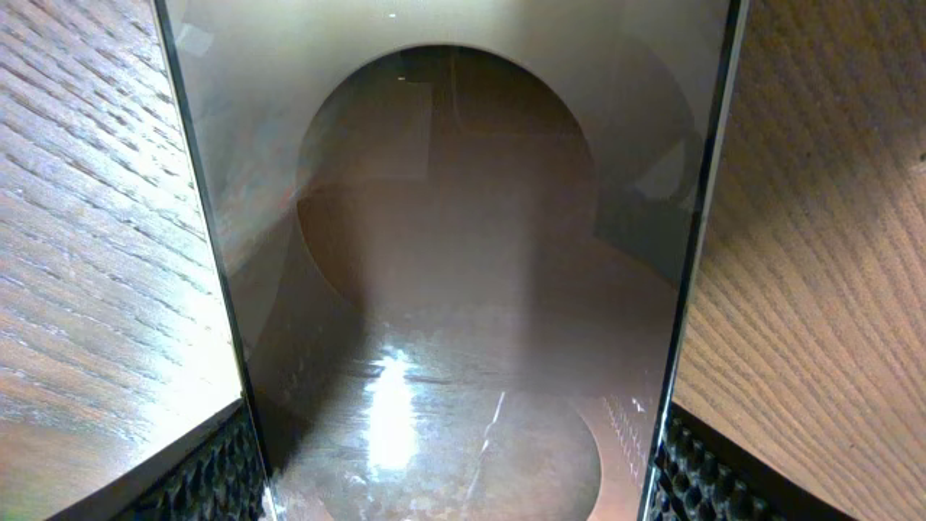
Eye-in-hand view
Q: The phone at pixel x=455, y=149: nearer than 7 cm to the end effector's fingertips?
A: yes
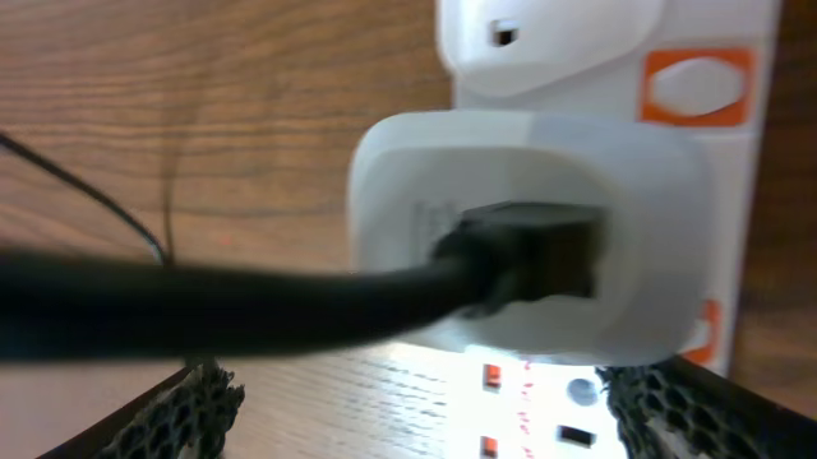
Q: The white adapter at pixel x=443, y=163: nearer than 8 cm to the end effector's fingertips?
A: yes
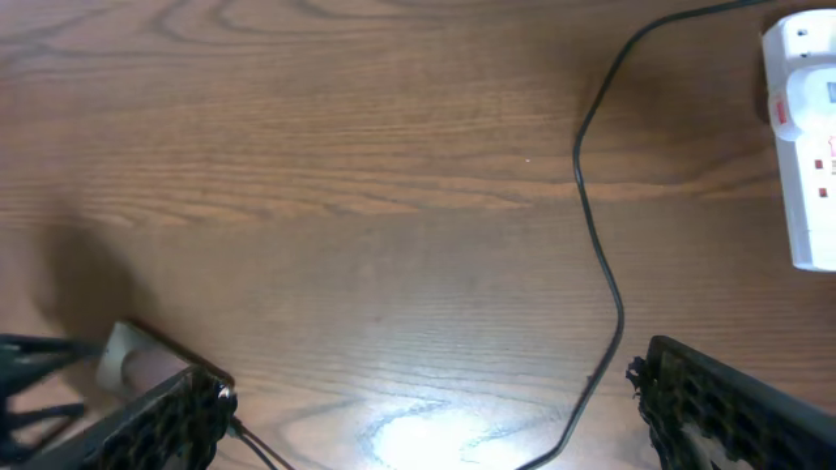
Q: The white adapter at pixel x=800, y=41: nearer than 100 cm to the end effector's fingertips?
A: yes
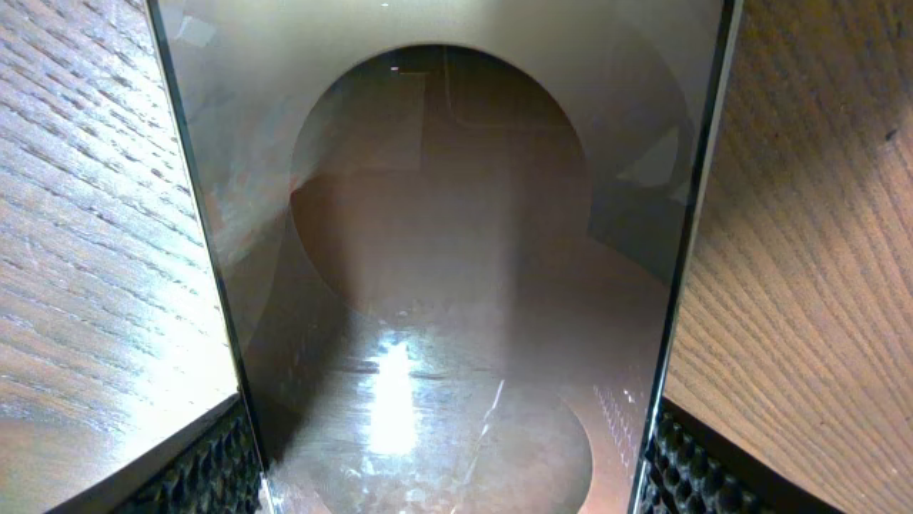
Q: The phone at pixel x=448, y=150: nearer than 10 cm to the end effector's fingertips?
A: yes
